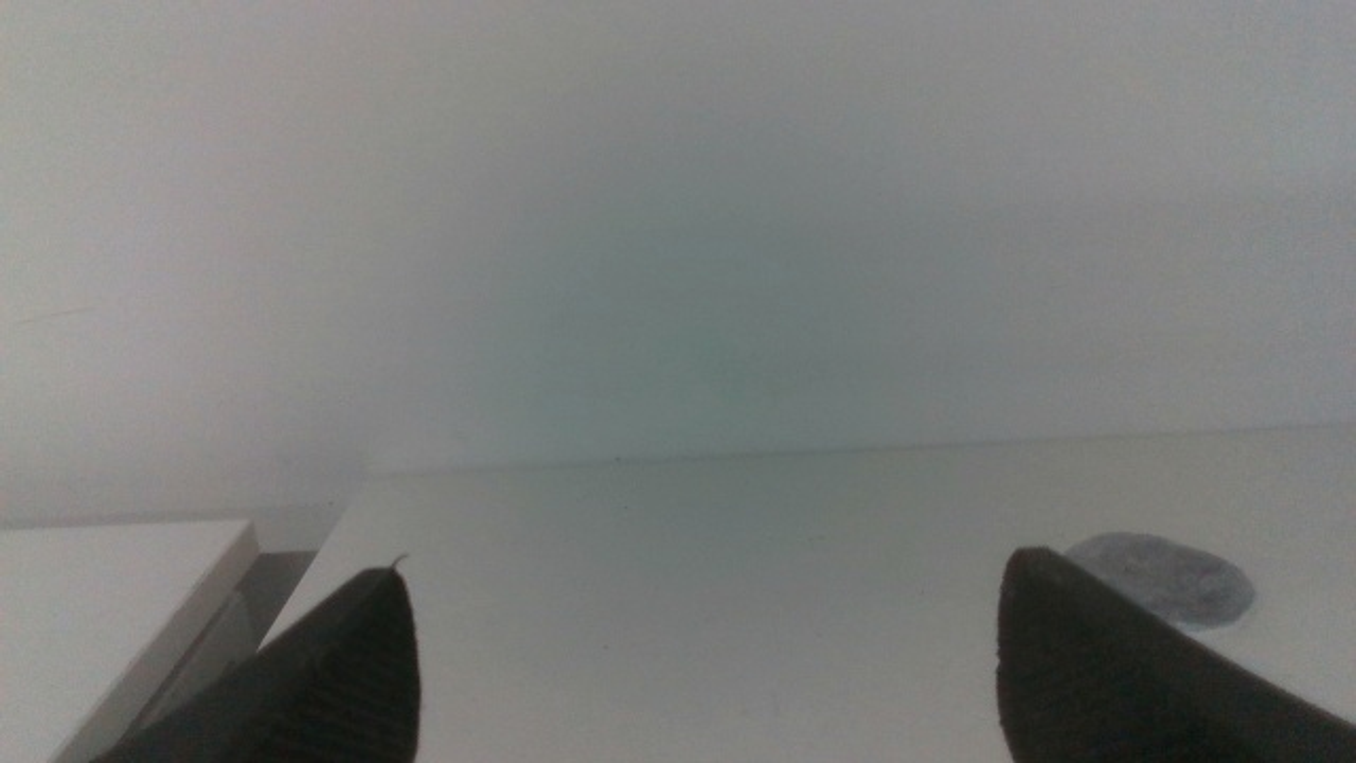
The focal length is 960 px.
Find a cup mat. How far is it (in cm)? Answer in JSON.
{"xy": [1155, 577], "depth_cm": 49.3}
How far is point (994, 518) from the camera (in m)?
0.57
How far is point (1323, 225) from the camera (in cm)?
62.1
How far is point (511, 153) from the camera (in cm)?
58.9
